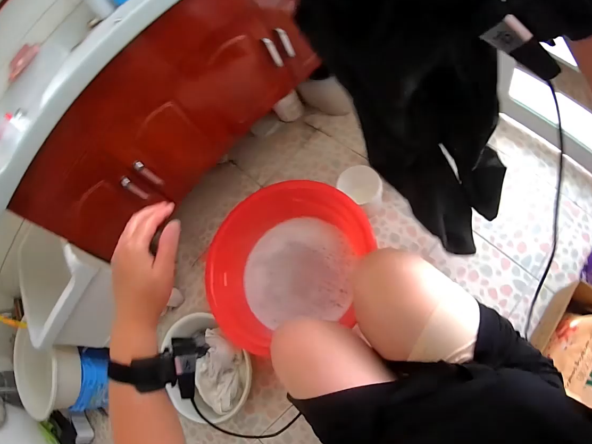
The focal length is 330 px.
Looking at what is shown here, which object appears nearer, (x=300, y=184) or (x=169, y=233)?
(x=169, y=233)

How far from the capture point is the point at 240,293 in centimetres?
93.4

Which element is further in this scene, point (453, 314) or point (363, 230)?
point (363, 230)

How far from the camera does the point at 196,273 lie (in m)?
1.158

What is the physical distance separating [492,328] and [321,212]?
1.792 ft

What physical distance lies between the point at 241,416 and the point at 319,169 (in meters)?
0.888

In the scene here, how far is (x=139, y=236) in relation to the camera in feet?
1.062

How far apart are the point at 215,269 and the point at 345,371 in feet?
1.924

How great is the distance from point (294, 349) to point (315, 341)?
0.122 feet

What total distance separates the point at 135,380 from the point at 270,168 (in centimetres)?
101.4

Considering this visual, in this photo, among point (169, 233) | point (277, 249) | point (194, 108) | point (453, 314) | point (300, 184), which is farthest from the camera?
point (277, 249)

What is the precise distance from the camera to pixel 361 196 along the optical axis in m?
0.955

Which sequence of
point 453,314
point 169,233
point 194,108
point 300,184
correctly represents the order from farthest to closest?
point 300,184 > point 194,108 > point 453,314 > point 169,233

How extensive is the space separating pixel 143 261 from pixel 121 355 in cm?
10.2

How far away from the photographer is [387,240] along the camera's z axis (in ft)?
3.164

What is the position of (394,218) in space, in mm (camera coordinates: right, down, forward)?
(303, -12, 974)

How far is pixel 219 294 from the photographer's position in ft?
2.989

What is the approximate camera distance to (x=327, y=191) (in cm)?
84.6

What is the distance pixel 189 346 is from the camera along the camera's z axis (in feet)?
1.081

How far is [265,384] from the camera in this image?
0.886 m

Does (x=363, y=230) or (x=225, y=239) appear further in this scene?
(x=225, y=239)

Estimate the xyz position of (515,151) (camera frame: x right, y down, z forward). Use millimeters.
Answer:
(724, -245, 893)

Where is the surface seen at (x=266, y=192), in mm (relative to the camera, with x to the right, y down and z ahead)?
(-80, -80, 895)
